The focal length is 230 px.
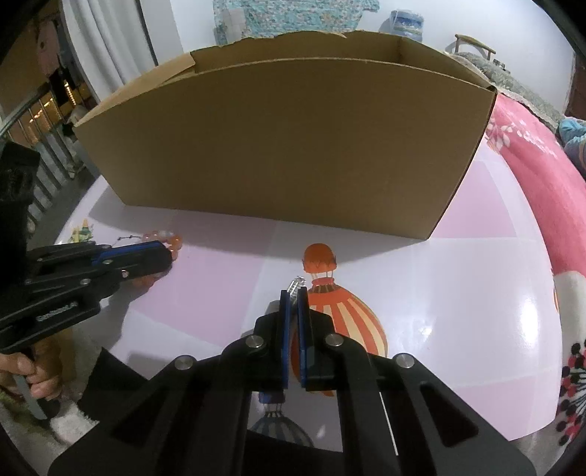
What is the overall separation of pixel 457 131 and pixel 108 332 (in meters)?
0.256

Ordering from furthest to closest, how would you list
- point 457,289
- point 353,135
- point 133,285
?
point 133,285
point 457,289
point 353,135

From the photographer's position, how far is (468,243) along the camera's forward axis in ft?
0.441

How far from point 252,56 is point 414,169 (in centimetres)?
26.9

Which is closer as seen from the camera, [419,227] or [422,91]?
[422,91]

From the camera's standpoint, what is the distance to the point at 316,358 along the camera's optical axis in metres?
0.072

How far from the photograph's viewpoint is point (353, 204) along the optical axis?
0.436 ft

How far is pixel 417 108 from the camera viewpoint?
72 millimetres

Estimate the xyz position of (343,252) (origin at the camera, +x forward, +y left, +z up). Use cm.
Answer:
(14.6, -3.3, -1.0)

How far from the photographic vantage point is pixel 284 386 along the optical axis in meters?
0.065

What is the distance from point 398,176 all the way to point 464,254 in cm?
8.5

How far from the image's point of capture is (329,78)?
0.072m

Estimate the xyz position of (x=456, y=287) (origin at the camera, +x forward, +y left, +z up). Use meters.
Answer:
(0.120, -0.108, -0.032)

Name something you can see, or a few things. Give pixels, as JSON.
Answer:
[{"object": "printed orange striped balloon", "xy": [338, 322]}]

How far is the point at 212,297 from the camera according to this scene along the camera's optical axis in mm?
138

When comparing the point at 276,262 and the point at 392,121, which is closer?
the point at 392,121

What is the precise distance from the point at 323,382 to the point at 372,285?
0.259 feet

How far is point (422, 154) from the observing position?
3.55 inches
